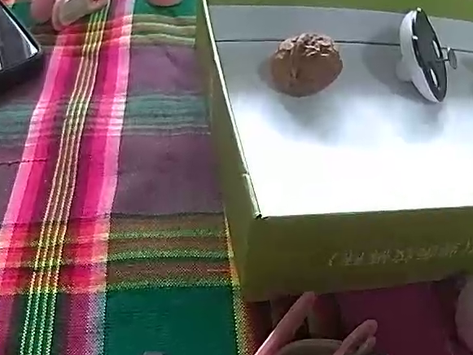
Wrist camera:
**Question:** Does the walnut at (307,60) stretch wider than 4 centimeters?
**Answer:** No.

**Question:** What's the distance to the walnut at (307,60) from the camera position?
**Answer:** Along the camera's viewing axis, the walnut at (307,60) is 18.7 centimeters out.

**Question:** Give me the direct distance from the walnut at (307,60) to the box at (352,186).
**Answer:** The actual distance between the walnut at (307,60) and the box at (352,186) is close to 5.4 centimeters.

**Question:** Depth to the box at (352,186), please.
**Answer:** The camera sees the box at (352,186) at a depth of 17.4 centimeters.

